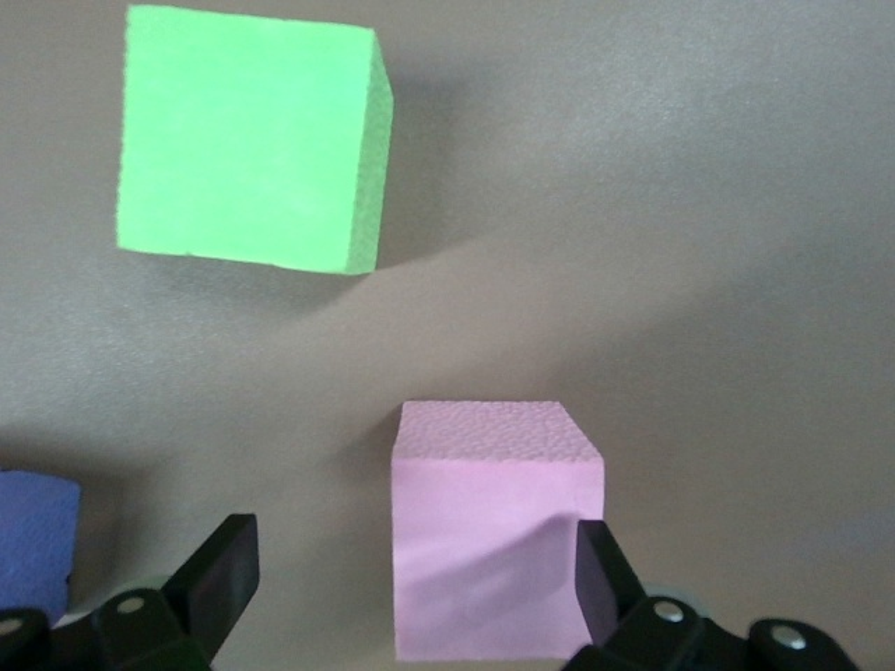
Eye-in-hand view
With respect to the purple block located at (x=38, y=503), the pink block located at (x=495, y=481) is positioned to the right in the frame.
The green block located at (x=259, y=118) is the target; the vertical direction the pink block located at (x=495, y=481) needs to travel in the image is up.
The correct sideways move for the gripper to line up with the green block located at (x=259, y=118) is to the left.
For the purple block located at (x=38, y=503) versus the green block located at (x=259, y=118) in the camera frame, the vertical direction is down.
